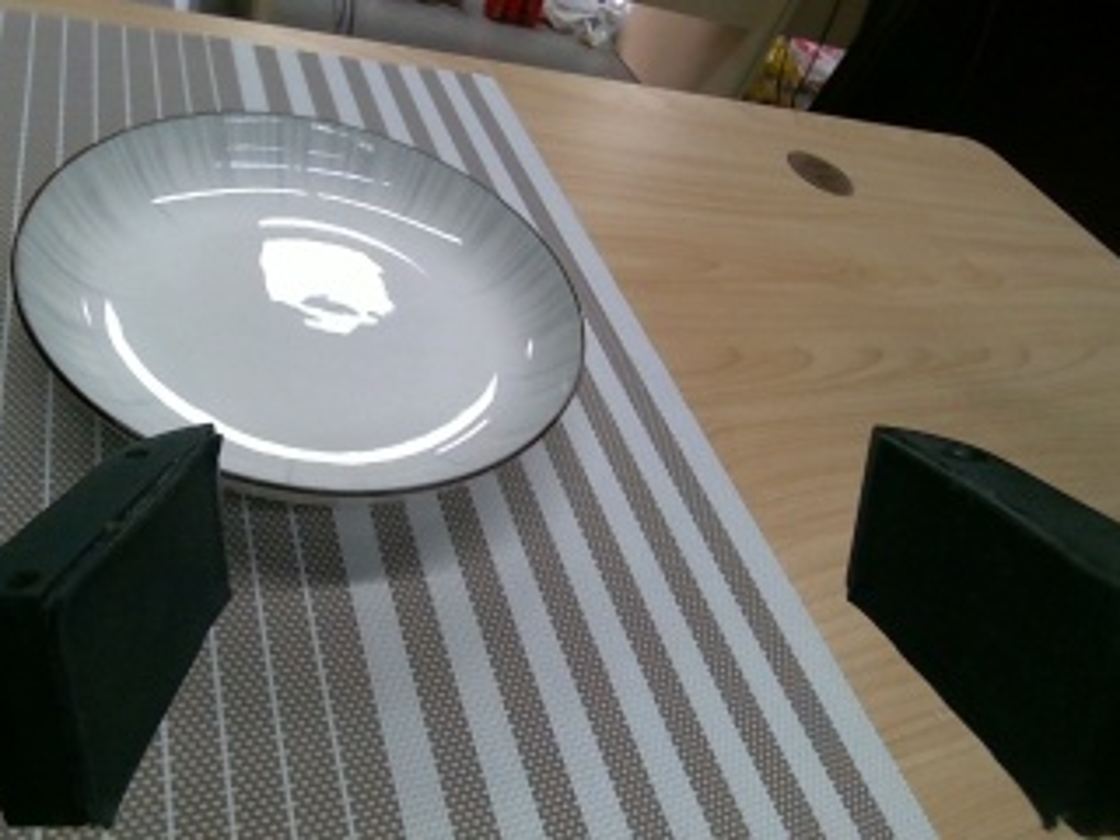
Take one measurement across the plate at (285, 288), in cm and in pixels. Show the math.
True size: about 17.2 cm
Opposite edges: (50, 181), (547, 422)
Size in pixels = sqrt((547 - 50)^2 + (422 - 181)^2) = 552 px
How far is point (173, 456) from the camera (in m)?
0.084
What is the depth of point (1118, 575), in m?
0.062
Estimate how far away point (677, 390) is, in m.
0.310
